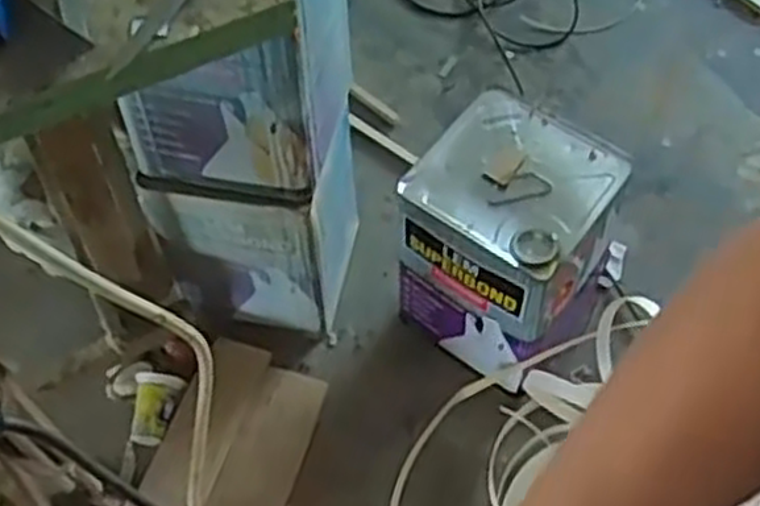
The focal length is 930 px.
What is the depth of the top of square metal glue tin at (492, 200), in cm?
122.5
